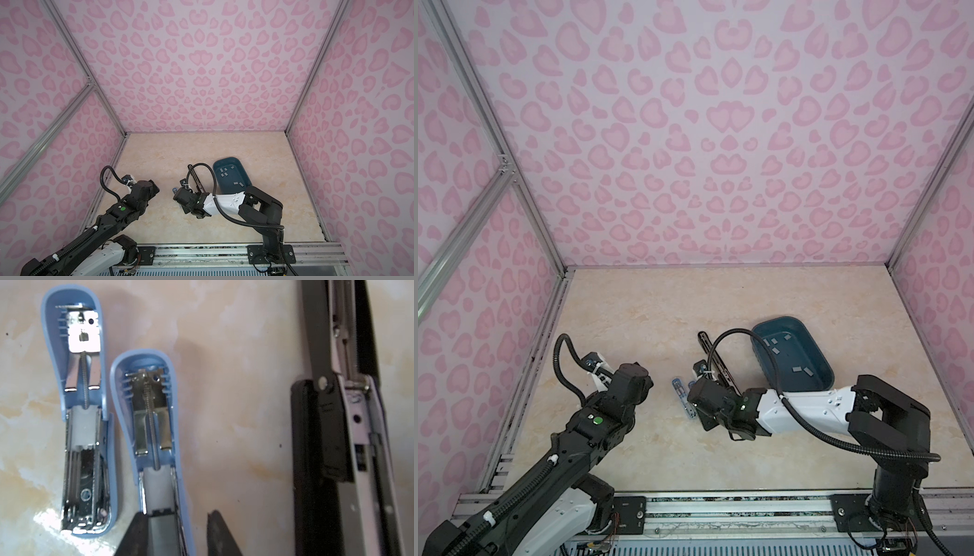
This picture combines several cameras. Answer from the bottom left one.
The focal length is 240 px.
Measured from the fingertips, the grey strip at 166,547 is 2.3 cm away.
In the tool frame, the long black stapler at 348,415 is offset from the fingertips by 7.6 cm to the right, 3.1 cm up and 2.5 cm forward.
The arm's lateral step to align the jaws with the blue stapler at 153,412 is 0.9 cm to the left.
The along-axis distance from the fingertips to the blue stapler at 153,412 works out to 3.3 cm.
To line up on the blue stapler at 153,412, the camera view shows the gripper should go up.
